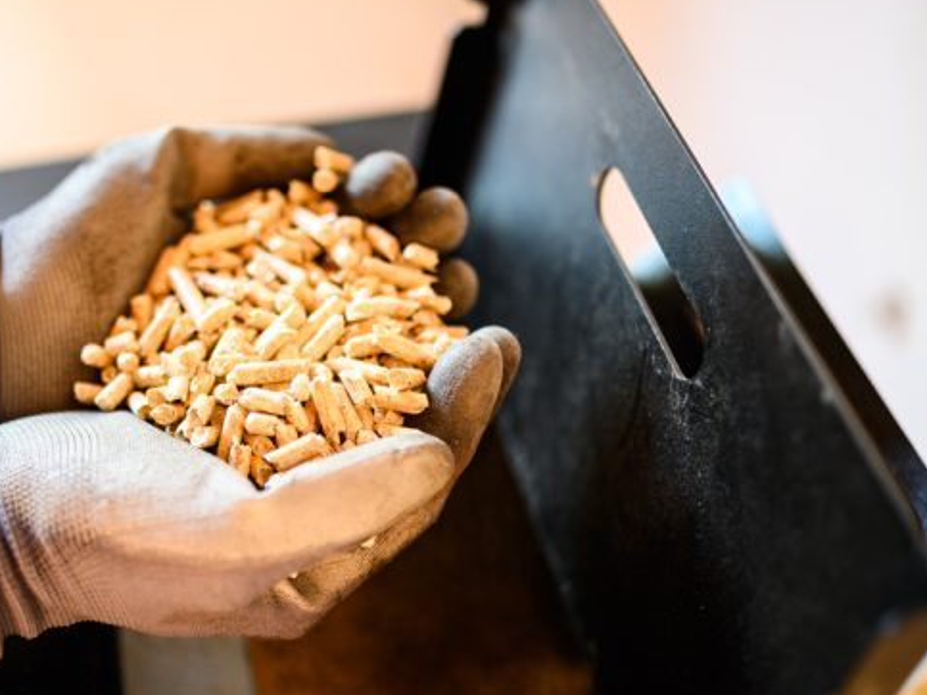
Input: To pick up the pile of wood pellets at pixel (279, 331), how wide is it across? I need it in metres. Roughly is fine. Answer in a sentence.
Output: The real width of the pile of wood pellets at pixel (279, 331) is roughly 0.11m.
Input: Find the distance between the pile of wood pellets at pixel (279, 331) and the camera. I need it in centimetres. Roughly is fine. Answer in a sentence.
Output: The distance from the camera to the pile of wood pellets at pixel (279, 331) is 49cm.
